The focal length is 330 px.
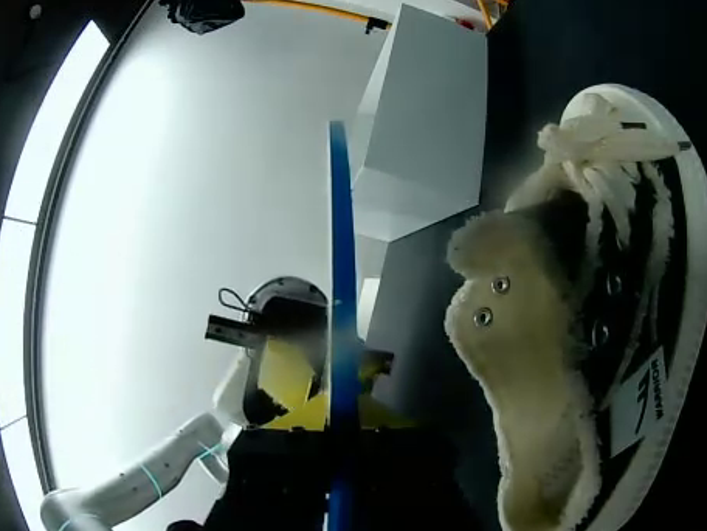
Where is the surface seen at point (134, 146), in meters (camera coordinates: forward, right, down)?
(1.446, -1.224, -0.685)

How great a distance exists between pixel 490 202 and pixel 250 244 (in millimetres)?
1373

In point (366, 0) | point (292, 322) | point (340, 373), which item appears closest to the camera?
point (340, 373)

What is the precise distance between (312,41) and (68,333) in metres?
2.223

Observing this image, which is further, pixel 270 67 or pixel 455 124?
pixel 270 67

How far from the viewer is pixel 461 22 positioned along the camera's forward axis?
1.642 metres

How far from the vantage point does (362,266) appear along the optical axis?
1.630 meters

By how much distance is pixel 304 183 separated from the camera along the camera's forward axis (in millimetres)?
1581

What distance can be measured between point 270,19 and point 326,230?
1.383 metres

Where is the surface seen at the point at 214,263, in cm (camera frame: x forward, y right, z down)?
(151.0, -68.3, -1.6)

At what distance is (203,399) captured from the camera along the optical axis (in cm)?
147.6

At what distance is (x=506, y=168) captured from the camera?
0.308 metres

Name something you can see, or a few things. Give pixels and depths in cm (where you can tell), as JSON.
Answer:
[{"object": "shoe", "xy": [591, 331]}, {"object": "insole", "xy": [338, 269], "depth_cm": 10.7}]

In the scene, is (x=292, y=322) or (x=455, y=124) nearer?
(x=292, y=322)

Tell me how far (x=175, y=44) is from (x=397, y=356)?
7.138 feet

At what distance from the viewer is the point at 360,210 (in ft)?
1.665

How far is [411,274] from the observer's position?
0.537 m

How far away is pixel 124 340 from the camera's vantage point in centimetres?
141.0
